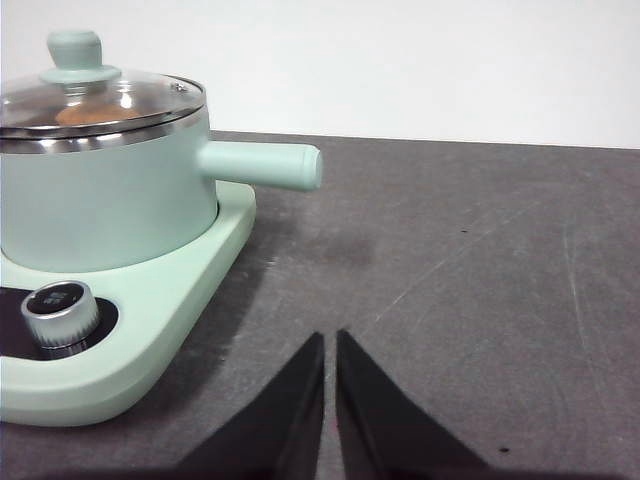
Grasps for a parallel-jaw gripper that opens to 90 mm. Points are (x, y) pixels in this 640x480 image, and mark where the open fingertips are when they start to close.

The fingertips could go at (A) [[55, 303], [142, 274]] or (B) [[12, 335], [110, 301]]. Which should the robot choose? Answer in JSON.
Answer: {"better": "B", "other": "finger_hits_object"}

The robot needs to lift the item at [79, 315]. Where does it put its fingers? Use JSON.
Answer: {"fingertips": [[5, 340], [118, 302]]}

